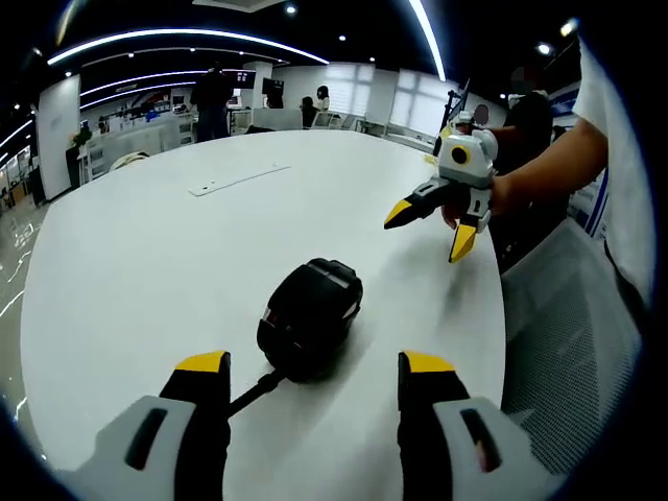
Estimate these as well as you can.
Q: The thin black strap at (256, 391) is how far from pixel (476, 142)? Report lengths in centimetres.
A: 35.7 centimetres
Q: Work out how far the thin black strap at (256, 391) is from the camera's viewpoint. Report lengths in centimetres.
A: 13.9 centimetres
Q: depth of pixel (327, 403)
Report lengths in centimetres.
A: 14.2 centimetres
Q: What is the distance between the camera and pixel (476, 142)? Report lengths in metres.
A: 0.205 metres
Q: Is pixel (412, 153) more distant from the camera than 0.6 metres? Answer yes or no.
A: Yes
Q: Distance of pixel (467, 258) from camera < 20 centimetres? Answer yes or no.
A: No
